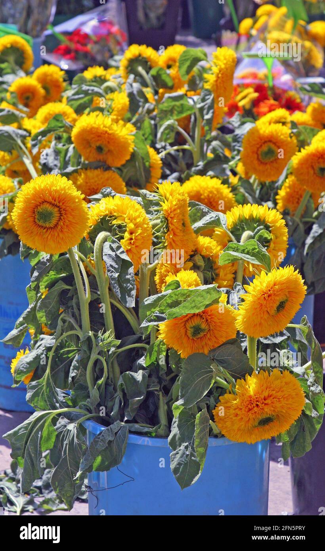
How far is the spot at (70, 469) from where the picture was taken? 168 centimetres
What is the depth value of the spot at (190, 386)? 156 centimetres
How far away from the viewer does the large green leaf @ (176, 305) sit? 157 centimetres
